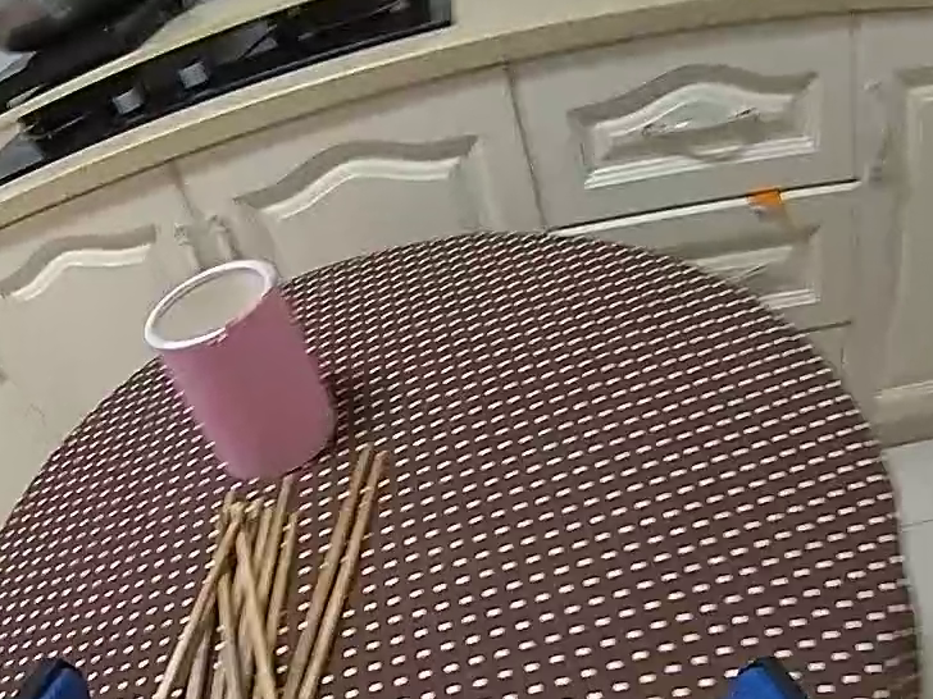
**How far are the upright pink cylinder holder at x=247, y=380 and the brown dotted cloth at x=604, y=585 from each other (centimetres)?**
Somewhere around 21.7 centimeters.

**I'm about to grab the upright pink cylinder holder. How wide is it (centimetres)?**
About 8.1 centimeters.

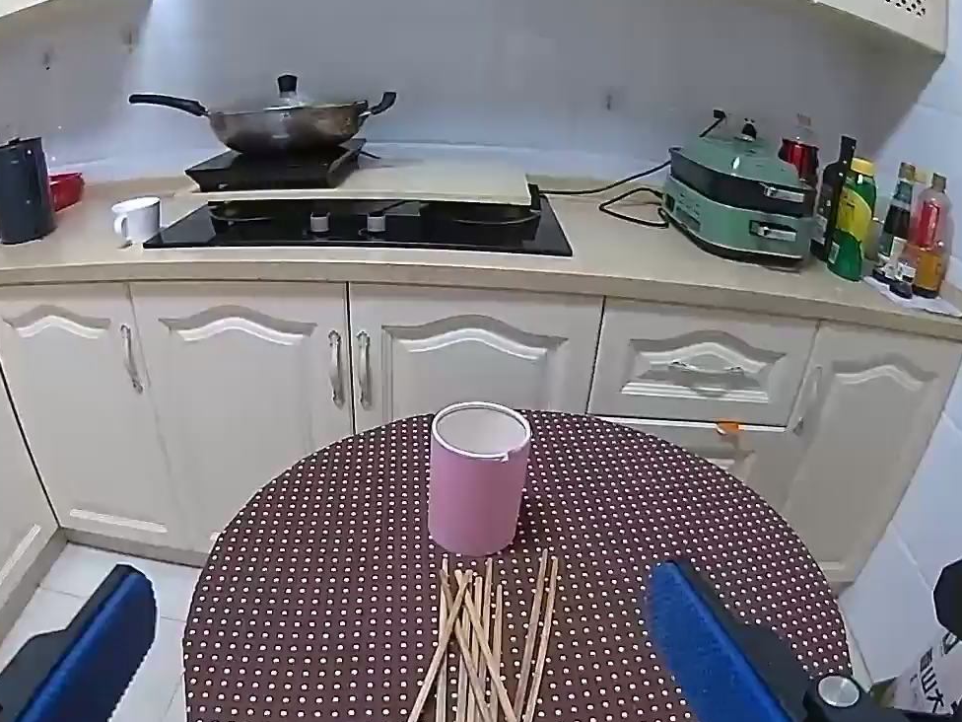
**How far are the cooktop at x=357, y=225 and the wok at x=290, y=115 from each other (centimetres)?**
Somewhere around 23.6 centimeters.

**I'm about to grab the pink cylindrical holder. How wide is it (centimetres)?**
About 7.6 centimeters.

